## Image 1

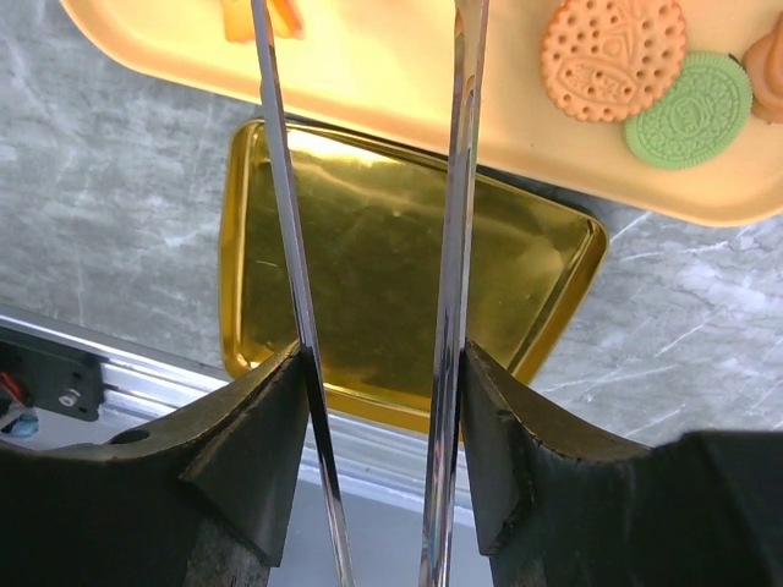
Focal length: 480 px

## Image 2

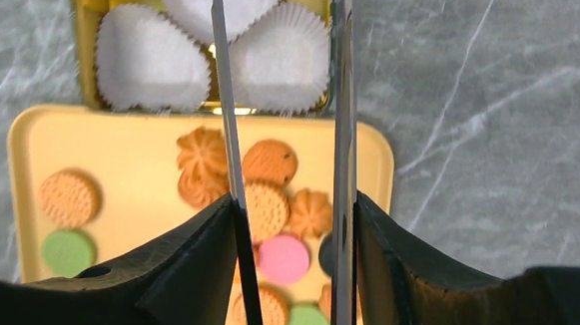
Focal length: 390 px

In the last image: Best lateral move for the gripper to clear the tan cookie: right.
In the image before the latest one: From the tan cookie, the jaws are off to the left as seen in the photo.
